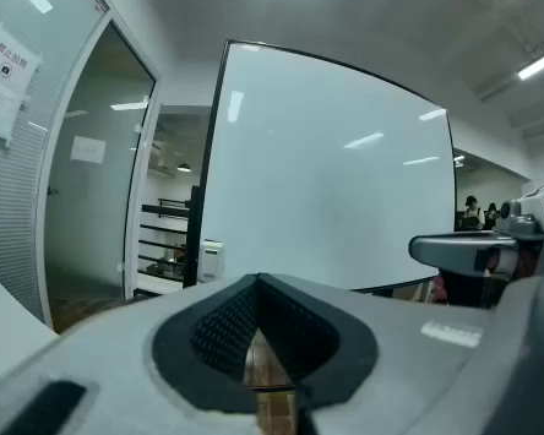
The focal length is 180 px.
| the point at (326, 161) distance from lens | 593mm |
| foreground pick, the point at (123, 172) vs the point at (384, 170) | the point at (384, 170) |
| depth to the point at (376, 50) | 1607mm |
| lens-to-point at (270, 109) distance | 539mm |
